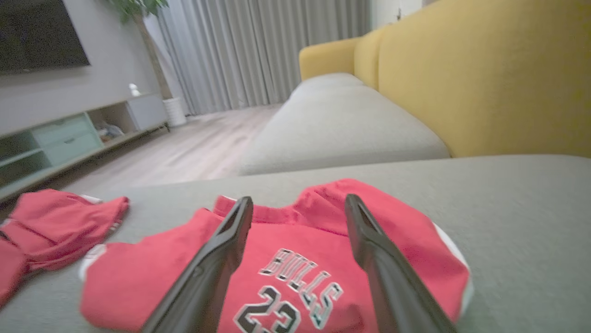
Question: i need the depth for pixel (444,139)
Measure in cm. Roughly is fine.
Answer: 60 cm.

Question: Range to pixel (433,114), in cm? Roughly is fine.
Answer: 66 cm.

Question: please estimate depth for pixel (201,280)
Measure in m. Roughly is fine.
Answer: 0.07 m.

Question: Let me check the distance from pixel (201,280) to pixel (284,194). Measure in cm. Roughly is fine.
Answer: 28 cm.

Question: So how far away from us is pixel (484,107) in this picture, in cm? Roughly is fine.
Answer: 46 cm.

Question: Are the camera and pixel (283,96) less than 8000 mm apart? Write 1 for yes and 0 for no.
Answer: 1

